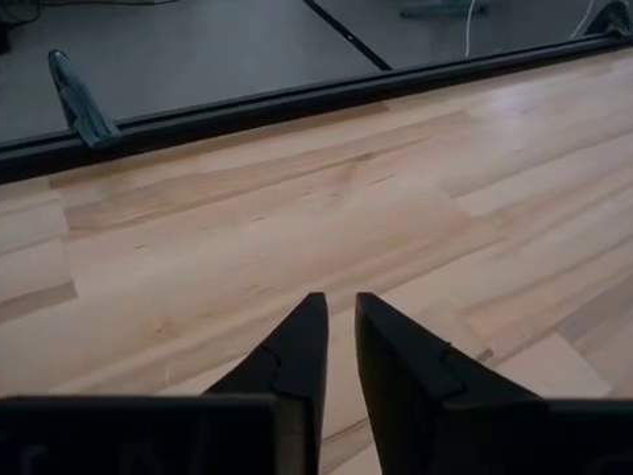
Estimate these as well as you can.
Query: How far away from the viewer does the surface at (327,227) sit, in centimetres?
Result: 30.0
Query: How far away from the viewer does the surface at (534,246) sit, in centimetres?
Result: 32.1
Query: How far away from the viewer does the surface at (613,70) sit, in centimetres?
Result: 55.7
